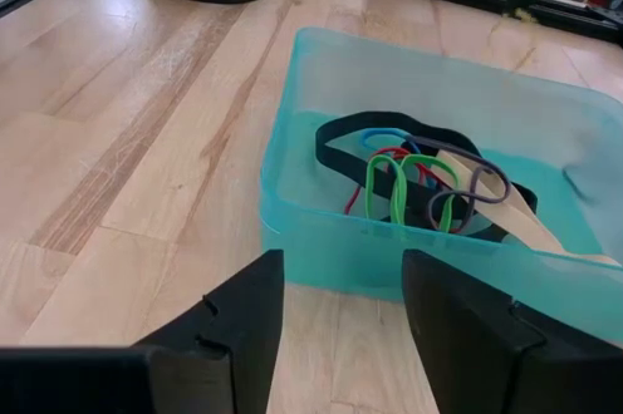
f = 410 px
[request] What lateral offset do the fingertips have to make up to be aligned with the shallow translucent teal plastic bin at (x=544, y=126), in cm? A rough figure will do.
[reply] right: 19
